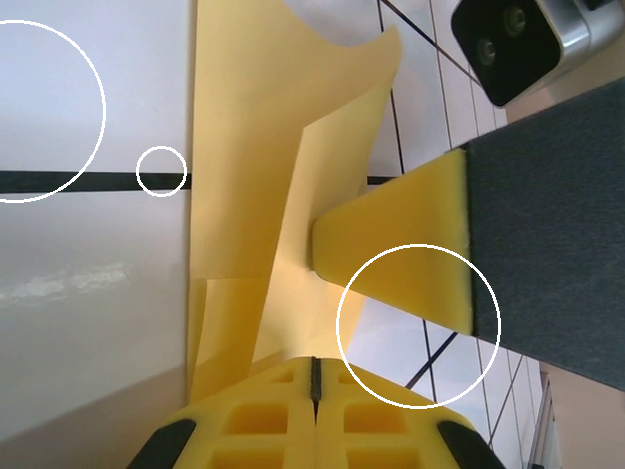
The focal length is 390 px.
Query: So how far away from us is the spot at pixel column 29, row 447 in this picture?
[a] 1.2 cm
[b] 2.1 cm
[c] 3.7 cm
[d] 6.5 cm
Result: d
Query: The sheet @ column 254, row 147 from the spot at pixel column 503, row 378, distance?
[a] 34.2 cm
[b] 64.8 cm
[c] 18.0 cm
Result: a
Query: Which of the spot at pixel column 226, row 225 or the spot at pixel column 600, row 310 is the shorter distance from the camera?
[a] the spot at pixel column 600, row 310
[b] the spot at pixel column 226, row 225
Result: a
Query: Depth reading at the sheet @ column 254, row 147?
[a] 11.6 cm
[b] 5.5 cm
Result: a
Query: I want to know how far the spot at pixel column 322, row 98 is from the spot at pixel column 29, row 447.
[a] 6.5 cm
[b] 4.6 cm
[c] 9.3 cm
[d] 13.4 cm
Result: d
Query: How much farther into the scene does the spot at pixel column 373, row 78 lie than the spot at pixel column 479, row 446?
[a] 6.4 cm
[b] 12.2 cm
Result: b
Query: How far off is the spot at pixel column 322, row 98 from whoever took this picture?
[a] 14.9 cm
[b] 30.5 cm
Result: a
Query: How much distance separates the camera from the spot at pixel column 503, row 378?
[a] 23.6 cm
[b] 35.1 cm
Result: b
